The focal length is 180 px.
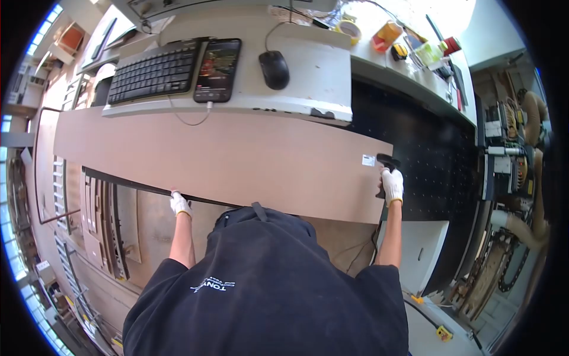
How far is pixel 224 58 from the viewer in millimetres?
309

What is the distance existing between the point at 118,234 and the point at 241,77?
186.3 cm

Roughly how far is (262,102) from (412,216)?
2.850 feet

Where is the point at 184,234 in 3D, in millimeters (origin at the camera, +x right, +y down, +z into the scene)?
(-293, 178, 506)

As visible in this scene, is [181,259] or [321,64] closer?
[321,64]

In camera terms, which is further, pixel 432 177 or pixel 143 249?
pixel 143 249

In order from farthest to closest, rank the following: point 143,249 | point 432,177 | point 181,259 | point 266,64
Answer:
point 143,249 > point 432,177 > point 181,259 > point 266,64

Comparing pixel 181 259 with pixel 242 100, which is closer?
pixel 242 100

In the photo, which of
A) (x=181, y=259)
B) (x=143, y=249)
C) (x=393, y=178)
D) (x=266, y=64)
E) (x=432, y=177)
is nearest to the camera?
(x=266, y=64)

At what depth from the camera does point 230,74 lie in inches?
12.39

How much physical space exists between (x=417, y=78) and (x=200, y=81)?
30.41 inches

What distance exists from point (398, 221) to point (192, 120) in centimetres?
58.8

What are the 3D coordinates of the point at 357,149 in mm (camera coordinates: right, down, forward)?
(314, -113, 667)

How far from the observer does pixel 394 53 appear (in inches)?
18.07

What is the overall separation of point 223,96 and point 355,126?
1.802 ft

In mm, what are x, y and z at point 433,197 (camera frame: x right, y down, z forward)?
(850, 108, 716)

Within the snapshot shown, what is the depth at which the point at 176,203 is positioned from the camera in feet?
1.95

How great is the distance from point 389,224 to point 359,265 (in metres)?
1.41

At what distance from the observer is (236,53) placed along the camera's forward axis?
1.024 ft

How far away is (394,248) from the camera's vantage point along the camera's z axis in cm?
41.9

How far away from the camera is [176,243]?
0.47 m

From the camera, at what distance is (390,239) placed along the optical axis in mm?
438

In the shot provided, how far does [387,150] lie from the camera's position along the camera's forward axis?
65.8cm
